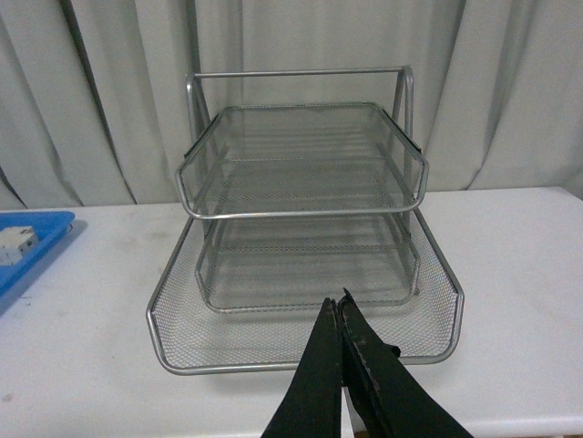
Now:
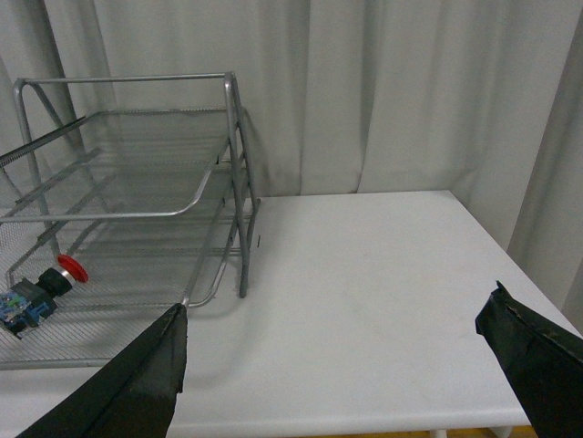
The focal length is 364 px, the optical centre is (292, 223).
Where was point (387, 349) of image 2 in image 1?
hidden
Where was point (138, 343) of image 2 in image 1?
on the gripper
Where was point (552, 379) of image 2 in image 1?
on the gripper
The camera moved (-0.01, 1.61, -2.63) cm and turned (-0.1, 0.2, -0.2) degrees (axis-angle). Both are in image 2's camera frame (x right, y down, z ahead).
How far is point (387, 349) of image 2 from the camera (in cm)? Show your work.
Same point in image 1: hidden, so can't triangulate
Depth ≈ 41.9 cm
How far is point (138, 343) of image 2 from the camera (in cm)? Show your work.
Same point in image 1: it moves with the camera, so can't triangulate
Depth ≈ 8.2 cm
